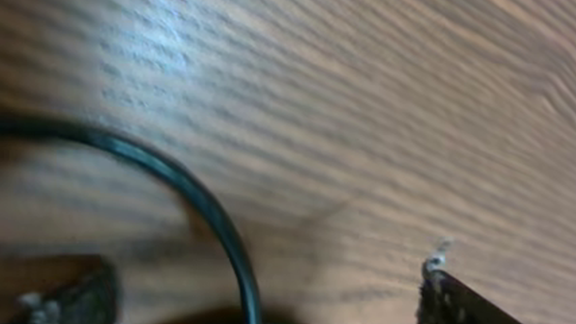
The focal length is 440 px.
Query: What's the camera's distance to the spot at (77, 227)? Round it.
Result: 10 centimeters.
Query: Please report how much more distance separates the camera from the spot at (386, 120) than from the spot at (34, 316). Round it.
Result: 7 centimeters.
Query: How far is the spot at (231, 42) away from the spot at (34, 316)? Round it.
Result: 7 centimeters.
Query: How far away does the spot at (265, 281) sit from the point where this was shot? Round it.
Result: 12 centimeters.
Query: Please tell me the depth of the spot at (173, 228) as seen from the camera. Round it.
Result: 11 centimeters.
